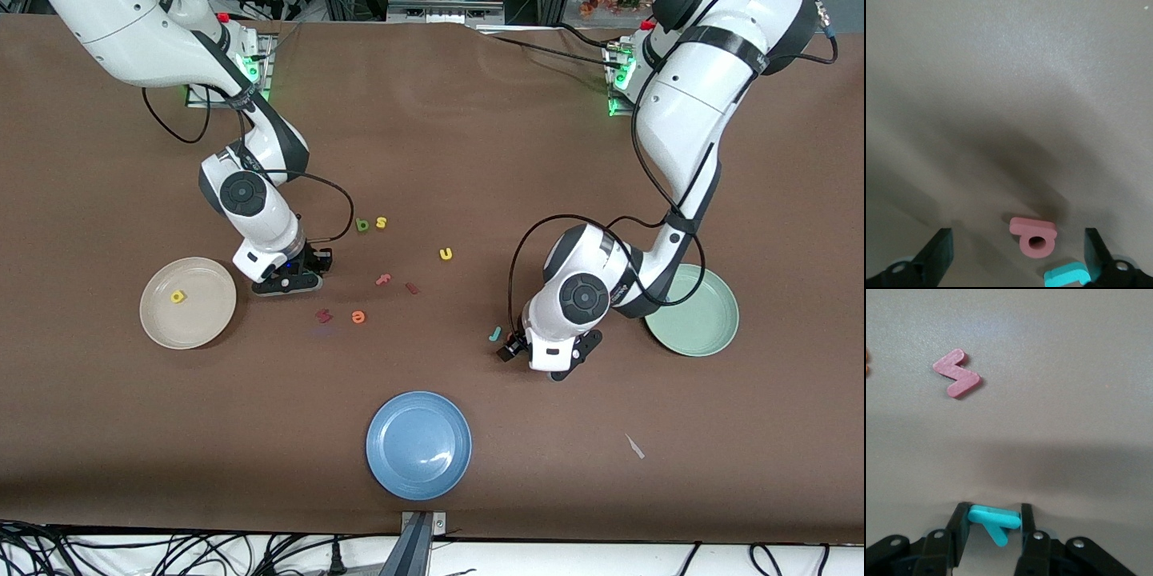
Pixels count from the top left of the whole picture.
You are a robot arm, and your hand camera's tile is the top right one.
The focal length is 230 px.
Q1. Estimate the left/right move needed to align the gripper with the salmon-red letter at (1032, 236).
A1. Right: 1 cm

